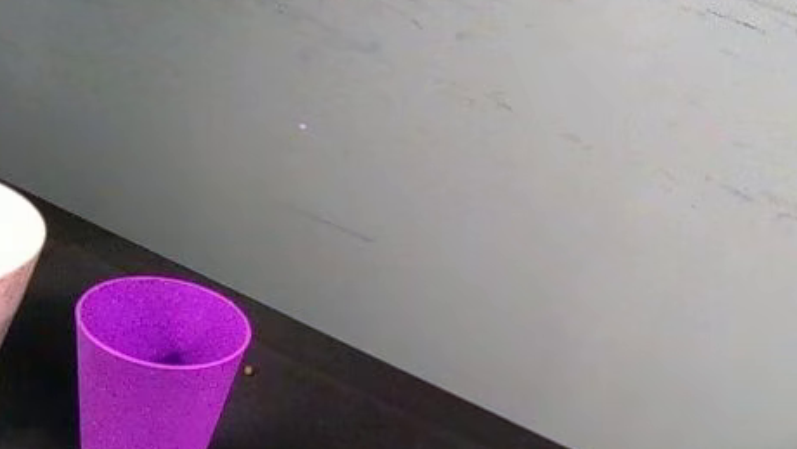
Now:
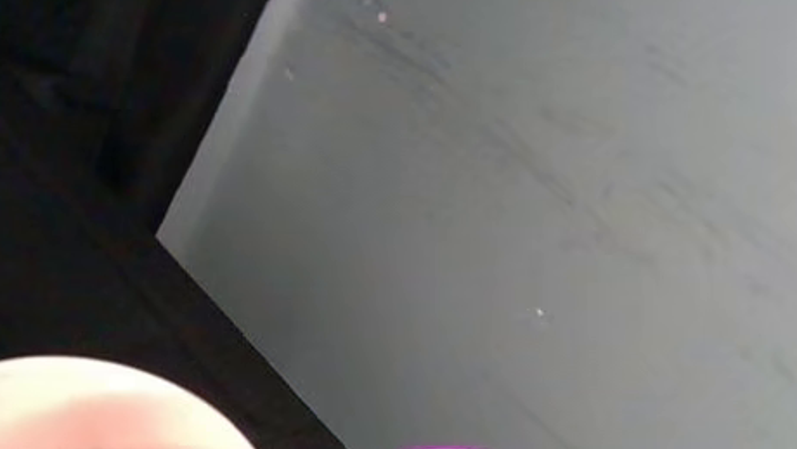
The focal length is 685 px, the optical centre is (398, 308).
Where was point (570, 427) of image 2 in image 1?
[360, 218]
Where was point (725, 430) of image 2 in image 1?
[475, 171]
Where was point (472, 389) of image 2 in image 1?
[270, 219]
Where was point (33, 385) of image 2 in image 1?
out of view
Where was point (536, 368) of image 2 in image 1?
[315, 178]
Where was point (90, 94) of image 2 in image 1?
out of view
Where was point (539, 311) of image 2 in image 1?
[301, 125]
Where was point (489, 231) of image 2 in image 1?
[236, 68]
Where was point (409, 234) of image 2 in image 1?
[168, 97]
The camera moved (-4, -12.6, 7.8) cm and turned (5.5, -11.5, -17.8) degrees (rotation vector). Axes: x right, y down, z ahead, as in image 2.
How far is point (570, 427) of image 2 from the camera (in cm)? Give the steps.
In image 1: (360, 218)
Lens distortion: small
Without the rotation = (360, 218) rotated by (-5.5, 11.5, 17.8) degrees = (515, 297)
Shift in y = 297 - 427 = -130 px
Pixels from centre = 297 - 308 = -11 px
Depth = (focal length * move down - pixels from centre * move ahead) / shift = (685 * (-12.6) - (-11) * 7.8) / (-130) = (-8631 - (-85.8)) / (-130) = -8545.2 / (-130) = 65.7 cm
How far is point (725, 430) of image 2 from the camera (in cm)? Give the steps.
In image 1: (475, 171)
Lens distortion: small
Without the rotation = (475, 171) rotated by (-5.5, 11.5, 17.8) degrees = (646, 285)
Shift in y = 285 - 430 = -145 px
Pixels from centre = 285 - 308 = -23 px
Depth = (focal length * move down - pixels from centre * move ahead) / shift = (685 * (-12.6) - (-23) * 7.8) / (-145) = (-8631 - (-179.4)) / (-145) = -8451.6 / (-145) = 58.3 cm
